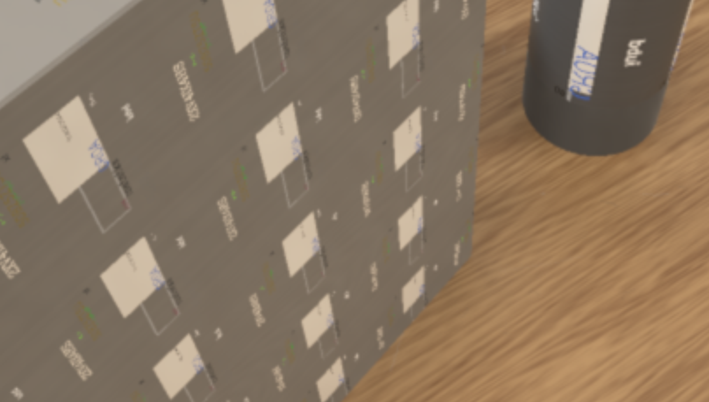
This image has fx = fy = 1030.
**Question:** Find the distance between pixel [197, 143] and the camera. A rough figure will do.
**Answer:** 27 cm.

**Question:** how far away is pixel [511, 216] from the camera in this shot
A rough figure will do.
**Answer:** 52 cm.

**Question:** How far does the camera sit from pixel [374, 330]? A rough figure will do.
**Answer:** 46 cm.

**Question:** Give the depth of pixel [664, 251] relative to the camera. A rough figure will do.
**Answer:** 50 cm.

